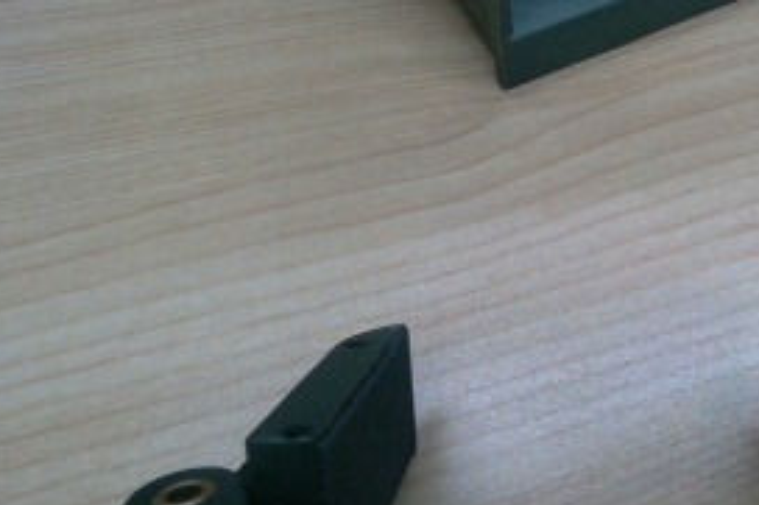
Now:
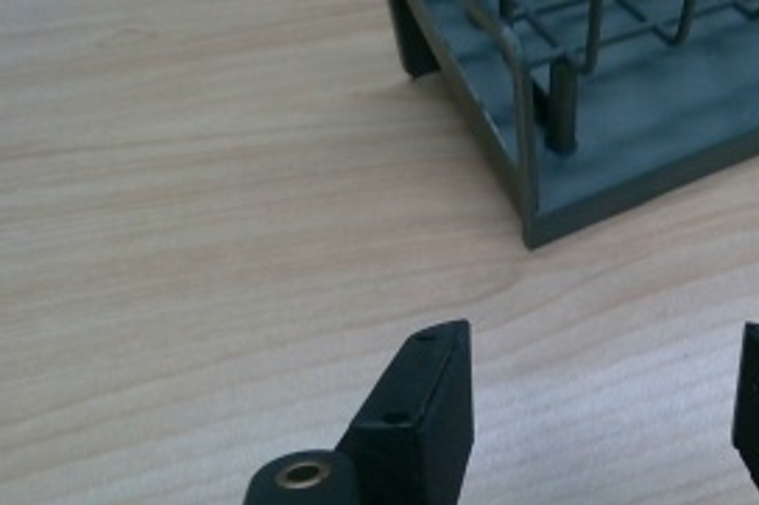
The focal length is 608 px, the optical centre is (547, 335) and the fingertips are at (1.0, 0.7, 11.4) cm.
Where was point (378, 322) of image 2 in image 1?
[329, 166]
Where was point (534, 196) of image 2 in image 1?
[505, 18]
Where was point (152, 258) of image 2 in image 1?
[67, 108]
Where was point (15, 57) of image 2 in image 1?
out of view
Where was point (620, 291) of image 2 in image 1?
[610, 128]
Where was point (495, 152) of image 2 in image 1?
out of view
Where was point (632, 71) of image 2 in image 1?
out of view
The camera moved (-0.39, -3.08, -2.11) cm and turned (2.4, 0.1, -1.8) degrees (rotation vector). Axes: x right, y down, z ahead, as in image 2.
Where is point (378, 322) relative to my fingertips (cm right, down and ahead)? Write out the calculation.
Same point in image 1: (329, 166)
Lens distortion: small
Without the rotation = (329, 166) rotated by (-2.4, -0.1, 1.8) degrees = (335, 186)
Parallax in y = 186 - 322 = -136 px
Pixels from centre = 186 - 335 = -149 px
Depth = (focal length · move down - pixels from centre · move ahead) / parallax = (608 · (-3.08) - (-149) · (-2.11)) / (-136) = (-1872.64 - 314.39) / (-136) = -2187.03 / (-136) = 16.1 cm
Right of the camera = (x - centre x) · depth / focal length = (378 - 547) · 16.1 / 608 = -4.5 cm
Down from the camera = (y - centre y) · depth / focal length = (322 - 335) · 16.1 / 608 = -0.3 cm
From the fingertips = (right, down, depth) - fingertips = (-4.5, -0.3, 16.1) - (1.0, 0.7, 11.4) = (-5.5, -1.0, 4.7) cm
Between the fingers? no
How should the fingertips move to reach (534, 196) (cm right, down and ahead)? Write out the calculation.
Same point in image 1: (505, 18)
Lens distortion: small
Without the rotation = (505, 18) rotated by (-2.4, -0.1, 1.8) degrees = (514, 49)
Parallax in y = 49 - 196 = -147 px
Pixels from centre = 49 - 335 = -286 px
Depth = (focal length · move down - pixels from centre · move ahead) / parallax = (608 · (-3.08) - (-286) · (-2.11)) / (-147) = (-1872.64 - 603.46) / (-147) = -2476.1 / (-147) = 16.8 cm
Right of the camera = (x - centre x) · depth / focal length = (534 - 547) · 16.8 / 608 = -0.4 cm
Down from the camera = (y - centre y) · depth / focal length = (196 - 335) · 16.8 / 608 = -3.8 cm
From the fingertips = (right, down, depth) - fingertips = (-0.4, -3.8, 16.8) - (1.0, 0.7, 11.4) = (-1.4, -4.5, 5.4) cm
Between the fingers? no
